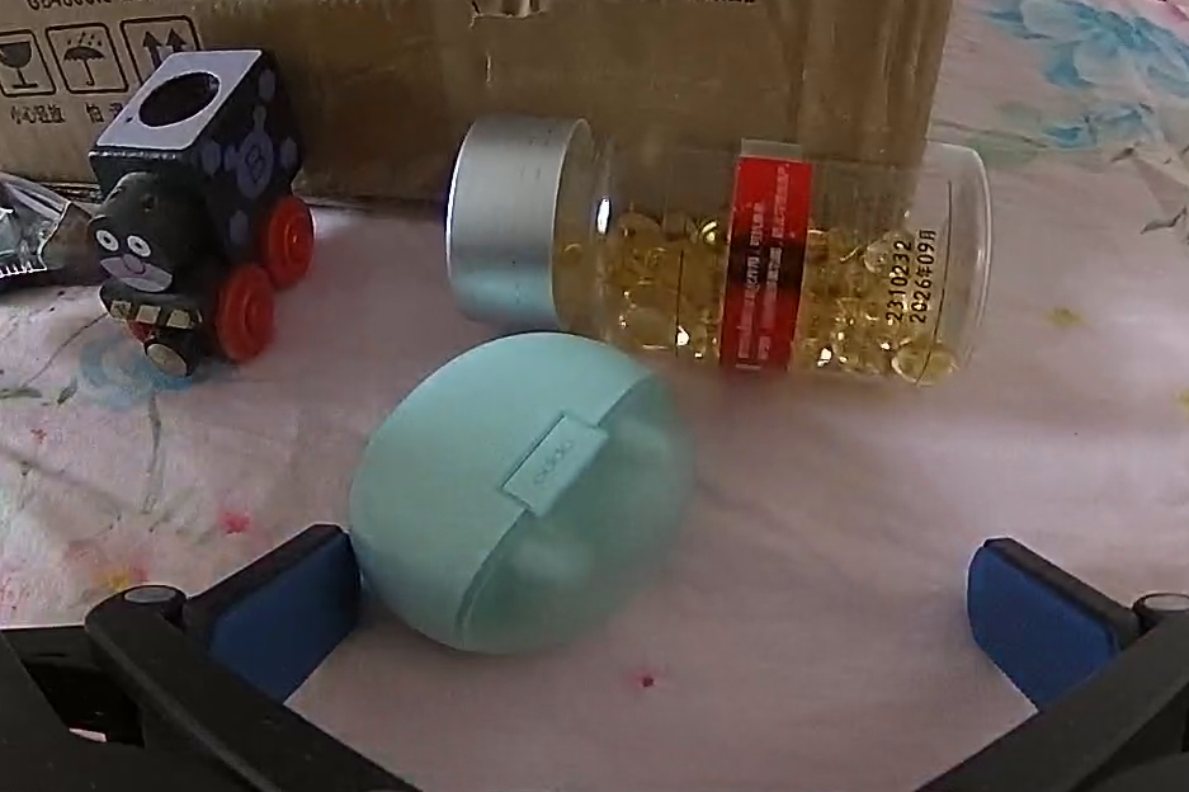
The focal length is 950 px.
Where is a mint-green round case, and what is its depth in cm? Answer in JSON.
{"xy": [523, 489], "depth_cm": 12.0}
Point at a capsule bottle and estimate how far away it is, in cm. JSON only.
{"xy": [739, 260], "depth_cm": 15.0}
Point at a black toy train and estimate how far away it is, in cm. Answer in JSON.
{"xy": [199, 229], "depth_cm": 16.1}
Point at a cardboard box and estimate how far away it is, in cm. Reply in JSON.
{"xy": [447, 13], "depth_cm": 17.2}
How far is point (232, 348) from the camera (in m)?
0.174
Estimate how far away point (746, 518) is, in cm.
15.9
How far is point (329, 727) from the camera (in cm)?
13.1
